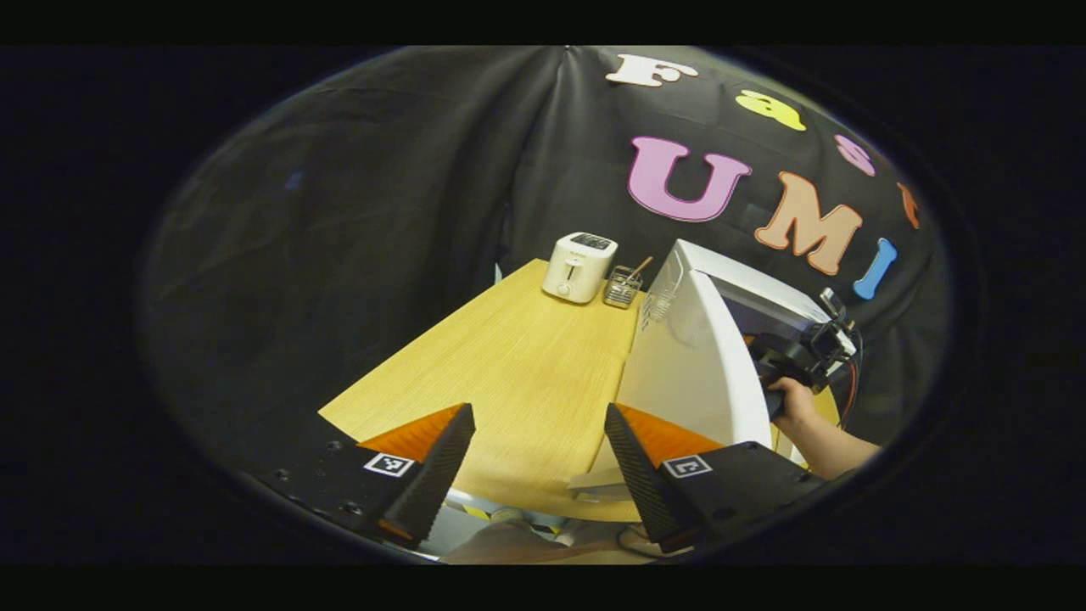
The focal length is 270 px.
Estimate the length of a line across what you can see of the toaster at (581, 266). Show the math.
Actual size: about 12.6 cm
Edge pixels: (551, 256), (603, 275)
Apparent size = sqrt((603 - 551)^2 + (275 - 256)^2) = 55 px
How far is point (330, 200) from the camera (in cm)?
32.0
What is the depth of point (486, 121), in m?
0.481
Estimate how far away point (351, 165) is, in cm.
31.4
